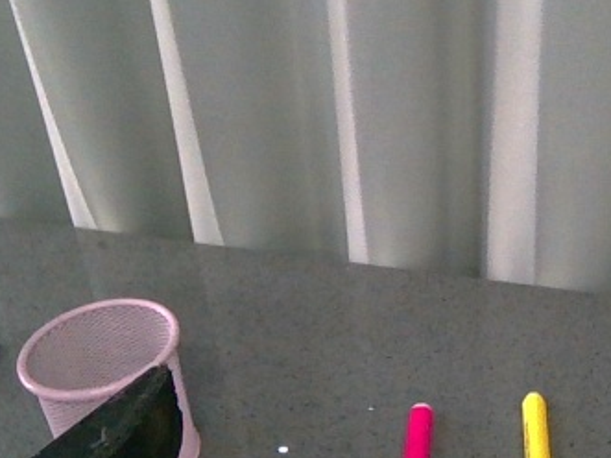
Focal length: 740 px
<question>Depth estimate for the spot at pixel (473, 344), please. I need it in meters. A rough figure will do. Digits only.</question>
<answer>0.58</answer>
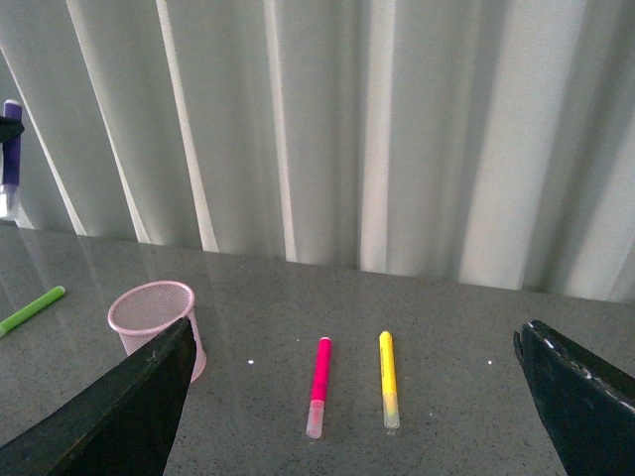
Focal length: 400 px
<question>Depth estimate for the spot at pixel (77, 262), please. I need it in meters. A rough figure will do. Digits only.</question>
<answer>0.72</answer>
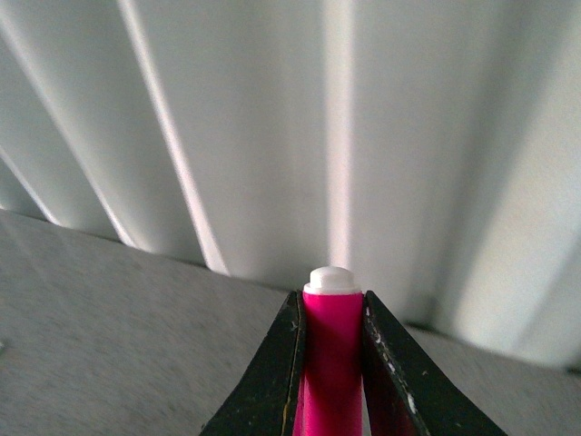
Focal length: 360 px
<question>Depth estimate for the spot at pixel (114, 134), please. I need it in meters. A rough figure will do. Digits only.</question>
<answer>0.38</answer>
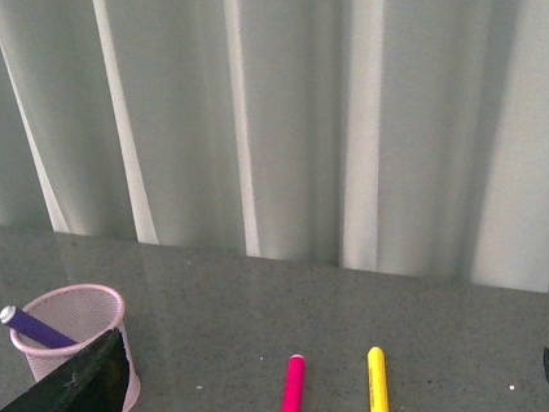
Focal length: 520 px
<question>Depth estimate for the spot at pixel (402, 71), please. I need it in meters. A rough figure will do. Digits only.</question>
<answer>0.53</answer>
